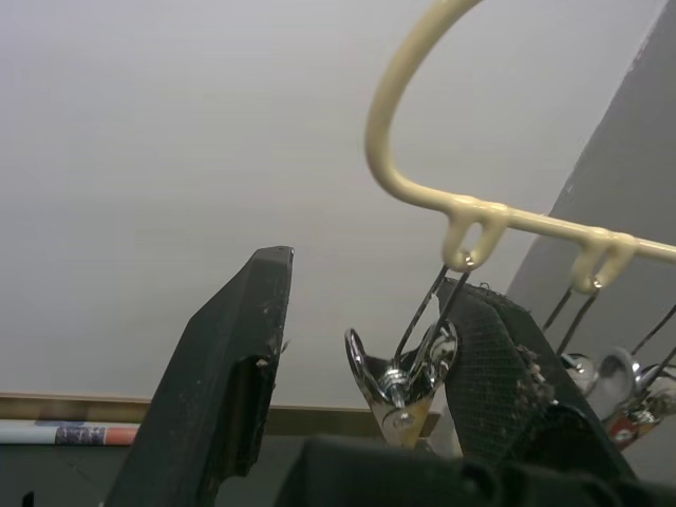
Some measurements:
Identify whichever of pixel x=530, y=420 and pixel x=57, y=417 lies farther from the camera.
pixel x=57, y=417
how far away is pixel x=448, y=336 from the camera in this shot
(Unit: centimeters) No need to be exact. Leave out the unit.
9
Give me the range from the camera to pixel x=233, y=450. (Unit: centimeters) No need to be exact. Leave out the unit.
7
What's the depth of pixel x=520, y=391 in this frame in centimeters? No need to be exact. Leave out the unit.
7
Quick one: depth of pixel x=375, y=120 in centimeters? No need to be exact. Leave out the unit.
8
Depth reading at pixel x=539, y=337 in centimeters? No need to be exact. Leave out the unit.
7
